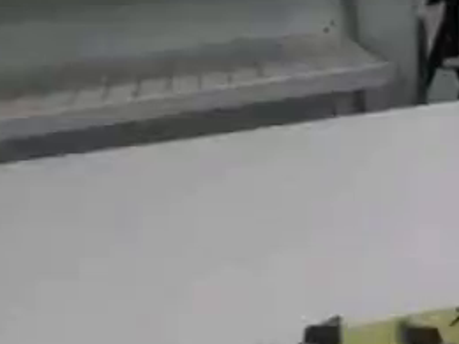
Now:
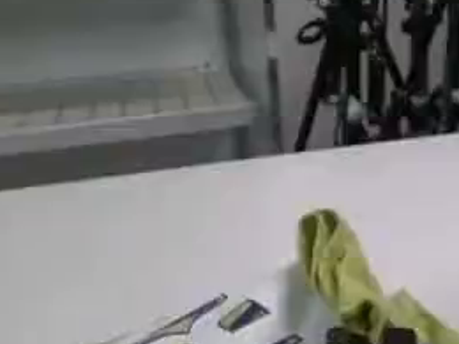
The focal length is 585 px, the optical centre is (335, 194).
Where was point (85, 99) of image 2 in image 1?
[221, 64]
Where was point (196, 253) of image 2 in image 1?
[442, 182]
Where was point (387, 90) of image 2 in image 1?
out of view
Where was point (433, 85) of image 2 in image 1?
out of view
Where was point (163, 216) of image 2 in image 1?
[386, 152]
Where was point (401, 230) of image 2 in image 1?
out of view
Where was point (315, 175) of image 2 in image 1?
out of view
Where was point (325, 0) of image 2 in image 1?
out of view
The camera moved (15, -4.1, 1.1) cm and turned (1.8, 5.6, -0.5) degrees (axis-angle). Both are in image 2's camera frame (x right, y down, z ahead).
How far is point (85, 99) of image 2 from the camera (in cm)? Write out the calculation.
Match in image 1: (221, 64)
Lens distortion: small
Corrected for the turn = (221, 64) rotated by (-1.8, -5.6, 0.5) degrees = (162, 79)
Parallax in x = 162 - 85 = 77 px
Pixels from centre = 162 - 335 = -173 px
Depth = (focal length * move right - pixels from centre * move ahead) / parallax = (585 * 15 - (-173) * 1.1) / 77 = (8775 - (-190.3)) / 77 = 8965.3 / 77 = 116.4 cm
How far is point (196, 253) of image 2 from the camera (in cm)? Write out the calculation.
Match in image 1: (442, 182)
Lens distortion: small
Corrected for the turn = (442, 182) rotated by (-1.8, -5.6, 0.5) degrees = (384, 201)
Parallax in x = 384 - 196 = 188 px
Pixels from centre = 384 - 335 = 49 px
Depth = (focal length * move right - pixels from centre * move ahead) / parallax = (585 * 15 - 49 * 1.1) / 188 = (8775 - 53.9) / 188 = 8721.1 / 188 = 46.4 cm
